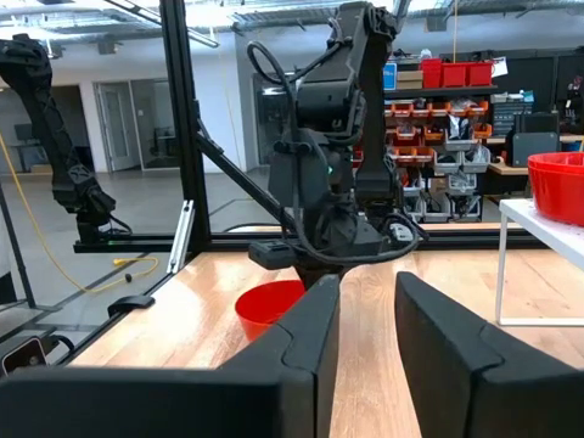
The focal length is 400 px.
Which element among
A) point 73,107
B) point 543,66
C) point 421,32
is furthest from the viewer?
point 73,107

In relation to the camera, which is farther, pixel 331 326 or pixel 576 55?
pixel 576 55

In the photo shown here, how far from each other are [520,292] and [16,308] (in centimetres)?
266.8

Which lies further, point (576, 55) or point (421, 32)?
point (421, 32)

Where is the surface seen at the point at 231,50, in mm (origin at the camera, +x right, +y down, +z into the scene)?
(-677, -1923, 4555)

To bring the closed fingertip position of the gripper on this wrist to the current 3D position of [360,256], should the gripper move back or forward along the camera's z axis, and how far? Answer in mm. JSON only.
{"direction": "forward", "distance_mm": 306}

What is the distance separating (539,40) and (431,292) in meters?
4.70

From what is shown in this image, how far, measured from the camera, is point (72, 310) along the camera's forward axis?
222.3 cm

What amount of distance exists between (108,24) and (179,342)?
5071mm

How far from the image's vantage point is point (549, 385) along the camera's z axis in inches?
1.62

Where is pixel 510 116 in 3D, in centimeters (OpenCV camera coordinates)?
(126.1, -59.4, 216.6)

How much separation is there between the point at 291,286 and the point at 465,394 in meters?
0.43

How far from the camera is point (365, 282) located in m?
0.62

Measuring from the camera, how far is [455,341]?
0.07 meters

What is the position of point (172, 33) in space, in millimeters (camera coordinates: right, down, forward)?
(-210, -328, 712)

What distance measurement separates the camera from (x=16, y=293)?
7.630ft

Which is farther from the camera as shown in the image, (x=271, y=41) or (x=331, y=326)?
(x=271, y=41)

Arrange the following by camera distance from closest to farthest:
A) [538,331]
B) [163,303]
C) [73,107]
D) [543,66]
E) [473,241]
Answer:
[538,331] < [163,303] < [473,241] < [543,66] < [73,107]

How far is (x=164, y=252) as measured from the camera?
2.703ft

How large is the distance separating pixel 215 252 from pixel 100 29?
4784 mm

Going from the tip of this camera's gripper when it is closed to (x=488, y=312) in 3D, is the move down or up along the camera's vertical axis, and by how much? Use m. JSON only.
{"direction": "down", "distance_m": 0.102}

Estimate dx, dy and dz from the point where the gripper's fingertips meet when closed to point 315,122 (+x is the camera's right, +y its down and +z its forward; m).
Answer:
(0.007, -0.124, 0.319)

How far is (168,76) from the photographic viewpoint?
2.413 ft

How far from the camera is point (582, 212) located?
1.022 feet

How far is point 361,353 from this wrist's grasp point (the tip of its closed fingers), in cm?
35.0

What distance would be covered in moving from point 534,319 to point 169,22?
73.9 centimetres

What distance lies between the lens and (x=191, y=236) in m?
0.80
